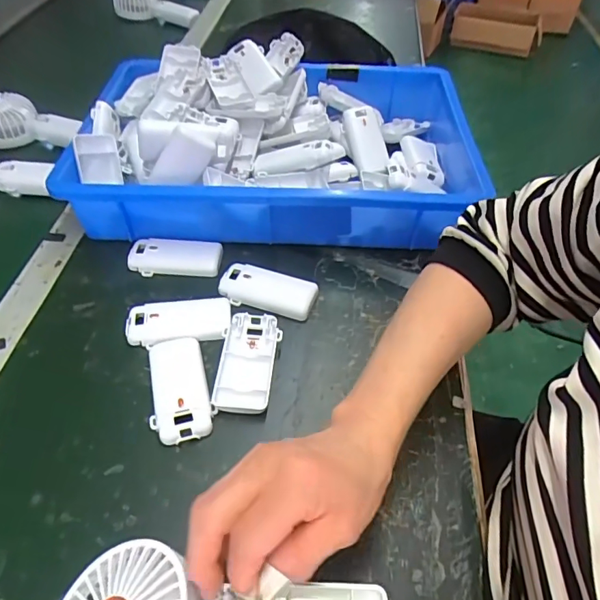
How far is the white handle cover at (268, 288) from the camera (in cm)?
45.2
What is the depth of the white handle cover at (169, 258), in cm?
48.7
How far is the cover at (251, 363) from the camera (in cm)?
40.4
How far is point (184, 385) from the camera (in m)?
0.381
